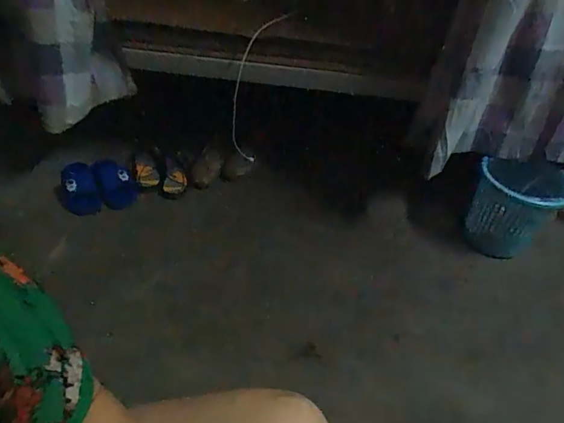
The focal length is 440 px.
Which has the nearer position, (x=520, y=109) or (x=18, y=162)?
(x=520, y=109)

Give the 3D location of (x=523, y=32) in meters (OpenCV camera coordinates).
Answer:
(0.514, -0.381, 0.931)

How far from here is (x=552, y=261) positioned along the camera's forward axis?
1.202 metres

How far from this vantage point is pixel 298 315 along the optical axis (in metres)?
1.062

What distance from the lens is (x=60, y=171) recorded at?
1.315 m

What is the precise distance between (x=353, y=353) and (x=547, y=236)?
705 millimetres

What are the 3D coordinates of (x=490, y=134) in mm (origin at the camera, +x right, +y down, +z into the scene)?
(522, -193, 1098)

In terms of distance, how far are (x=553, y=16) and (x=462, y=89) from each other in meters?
0.231

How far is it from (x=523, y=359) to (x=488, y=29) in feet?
2.214

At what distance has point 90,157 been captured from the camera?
136.2 centimetres

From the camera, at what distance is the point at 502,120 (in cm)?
106.7

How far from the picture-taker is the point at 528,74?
3.328 feet

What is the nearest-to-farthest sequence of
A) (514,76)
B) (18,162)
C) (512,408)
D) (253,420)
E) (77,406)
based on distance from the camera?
(77,406)
(253,420)
(512,408)
(514,76)
(18,162)

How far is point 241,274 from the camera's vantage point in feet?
3.691

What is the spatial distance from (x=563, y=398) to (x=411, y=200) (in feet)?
1.802

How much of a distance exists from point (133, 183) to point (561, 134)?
117.1cm

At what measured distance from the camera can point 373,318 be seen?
1035mm

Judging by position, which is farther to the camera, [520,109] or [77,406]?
[520,109]

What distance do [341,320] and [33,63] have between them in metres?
1.010

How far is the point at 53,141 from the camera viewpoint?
4.324 ft

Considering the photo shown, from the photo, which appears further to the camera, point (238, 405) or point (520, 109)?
point (520, 109)

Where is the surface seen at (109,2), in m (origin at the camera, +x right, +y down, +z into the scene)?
(-0.392, -0.475, 0.992)

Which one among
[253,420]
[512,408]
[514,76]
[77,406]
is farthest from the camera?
[514,76]
